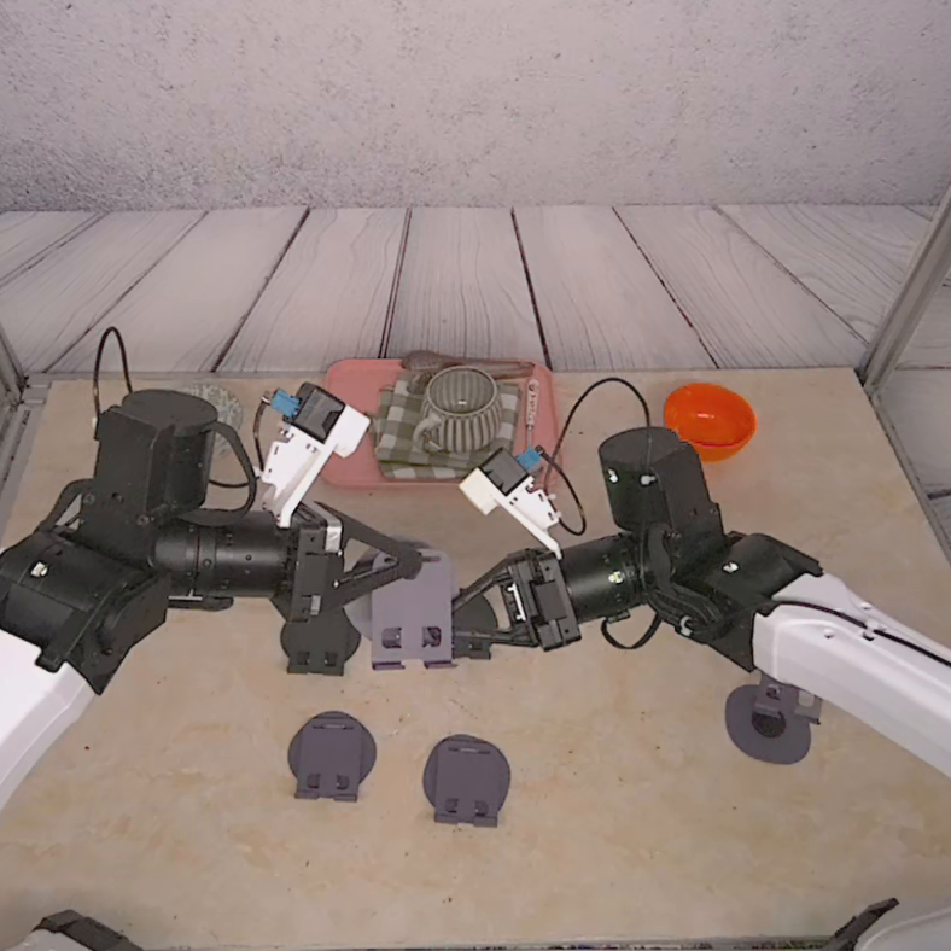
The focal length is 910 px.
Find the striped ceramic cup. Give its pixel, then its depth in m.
(464, 419), 1.081 m
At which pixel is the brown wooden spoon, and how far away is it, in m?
(425, 360), 1.240 m
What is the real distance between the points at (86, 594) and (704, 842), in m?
0.653
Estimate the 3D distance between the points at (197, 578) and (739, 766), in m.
0.625
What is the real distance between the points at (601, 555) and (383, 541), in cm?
16.7
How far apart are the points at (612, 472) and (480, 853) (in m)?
0.417
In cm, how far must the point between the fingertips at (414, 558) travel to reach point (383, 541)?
3.2
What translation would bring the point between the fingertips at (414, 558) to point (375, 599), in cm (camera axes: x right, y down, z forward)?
-2.7, 2.8, -0.4
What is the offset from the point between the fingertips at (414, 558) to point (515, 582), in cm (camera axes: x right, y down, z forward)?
7.4, 2.1, 2.7
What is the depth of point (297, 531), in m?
0.554
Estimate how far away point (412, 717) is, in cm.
92.5
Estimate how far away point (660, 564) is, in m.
0.630
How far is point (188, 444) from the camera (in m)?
0.524
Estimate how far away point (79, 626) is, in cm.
46.7
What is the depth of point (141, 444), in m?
0.501
